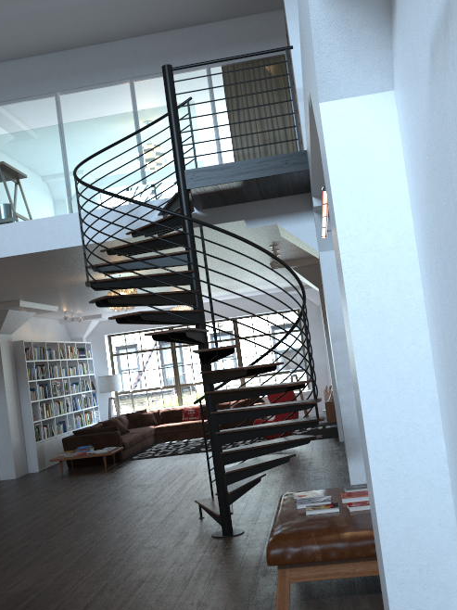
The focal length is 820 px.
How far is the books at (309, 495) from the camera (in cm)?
620.9
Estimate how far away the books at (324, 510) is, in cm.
561.6
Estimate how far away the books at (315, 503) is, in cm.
588.6
